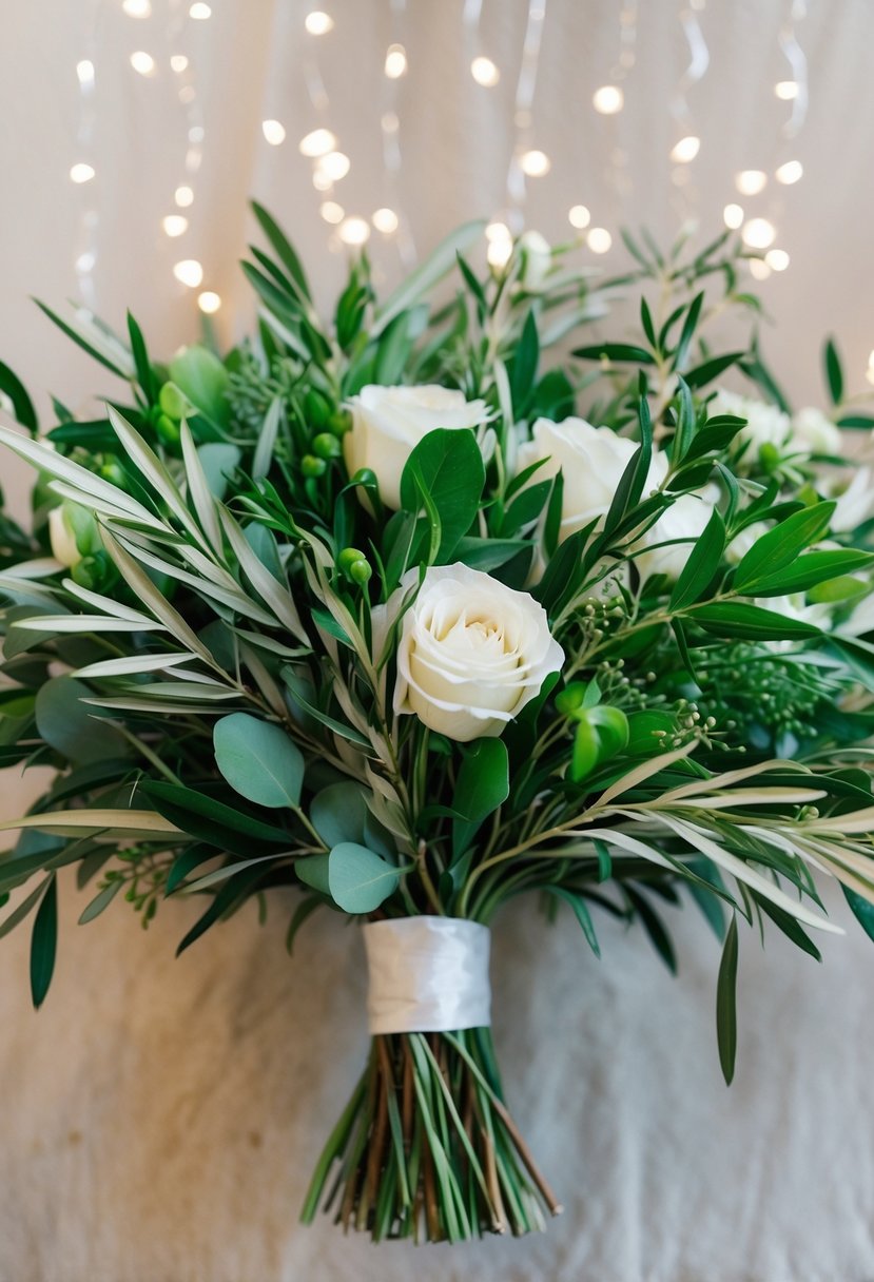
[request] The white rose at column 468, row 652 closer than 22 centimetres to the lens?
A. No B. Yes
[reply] A
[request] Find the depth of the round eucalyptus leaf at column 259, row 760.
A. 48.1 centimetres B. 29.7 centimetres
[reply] A
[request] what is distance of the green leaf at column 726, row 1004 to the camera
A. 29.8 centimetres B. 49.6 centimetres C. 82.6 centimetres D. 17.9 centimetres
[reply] B
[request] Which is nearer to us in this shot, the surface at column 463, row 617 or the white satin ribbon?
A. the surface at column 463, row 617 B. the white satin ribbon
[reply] A
